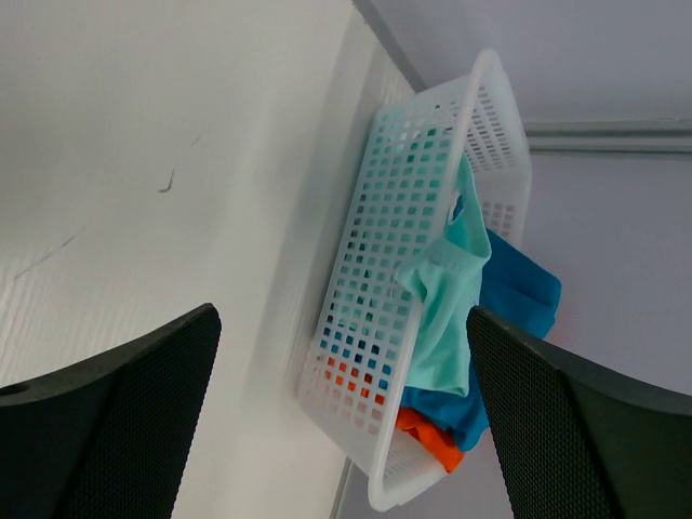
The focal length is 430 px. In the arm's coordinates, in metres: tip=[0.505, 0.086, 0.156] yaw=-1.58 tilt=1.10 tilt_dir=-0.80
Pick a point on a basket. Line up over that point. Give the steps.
Basket: at (359, 356)
Spot straight below the gripper: (138, 261)
Error right in the image ≈ 0.130 m
Error up in the image ≈ -0.086 m
Image right, in the arm's axes = (cos(yaw), sin(yaw)) = (cos(-1.58), sin(-1.58)) = (-0.009, -1.000)
Image up, in the arm's axes = (-sin(yaw), cos(yaw)) = (1.000, -0.009)
Move = error right × image right + error up × image up = 0.130 × (-0.009, -1.000) + (-0.086) × (1.000, -0.009) = (-0.087, -0.129) m
Target = tip + move = (0.505, 0.086) + (-0.087, -0.129) = (0.418, -0.043) m
Length of the move = √((-0.087)² + (-0.129)²) = 0.156 m
Lined up to begin with (within 0.02 m)? 0.156 ≥ 0.02, so no
